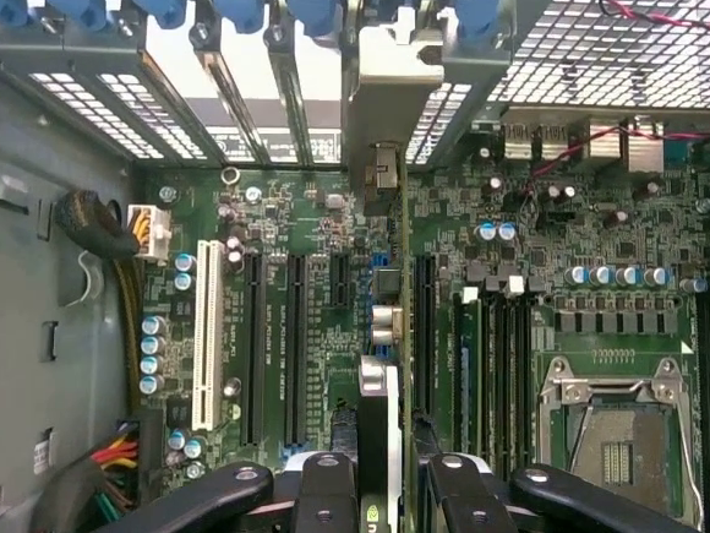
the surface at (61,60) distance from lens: 136 mm
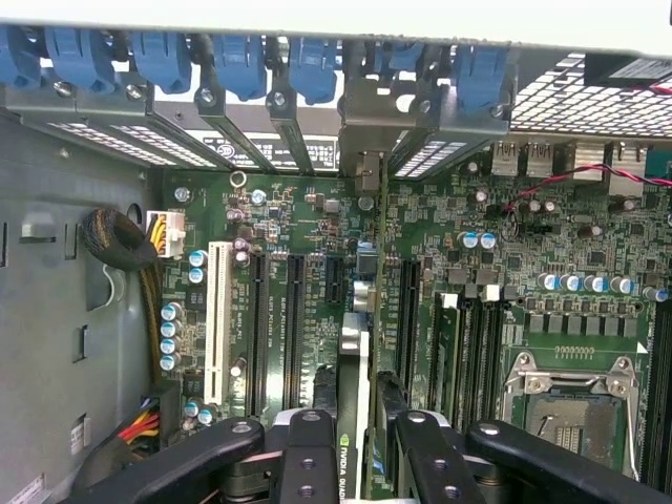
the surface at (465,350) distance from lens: 229 mm
